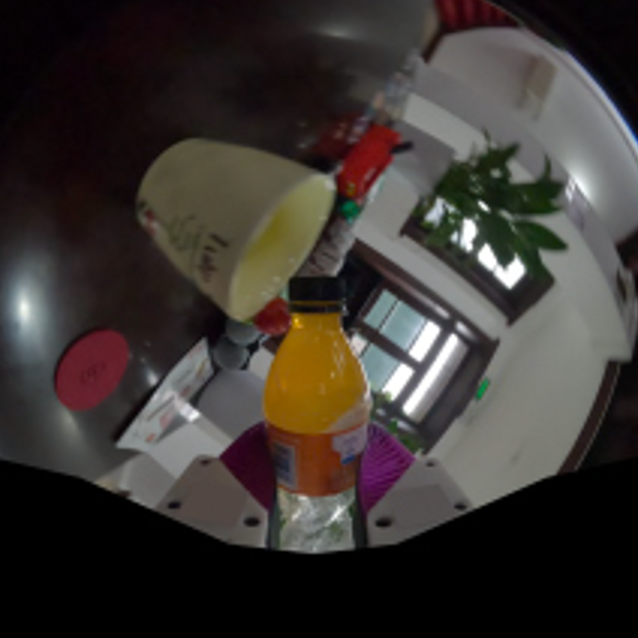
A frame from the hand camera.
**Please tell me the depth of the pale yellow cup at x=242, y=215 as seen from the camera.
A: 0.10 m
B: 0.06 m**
A

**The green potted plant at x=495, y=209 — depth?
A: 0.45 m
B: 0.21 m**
A

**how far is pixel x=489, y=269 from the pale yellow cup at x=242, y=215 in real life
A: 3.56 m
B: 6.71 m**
A

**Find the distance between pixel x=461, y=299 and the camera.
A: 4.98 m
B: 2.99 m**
B

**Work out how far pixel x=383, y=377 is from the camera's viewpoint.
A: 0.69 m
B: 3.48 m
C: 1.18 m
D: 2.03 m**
B

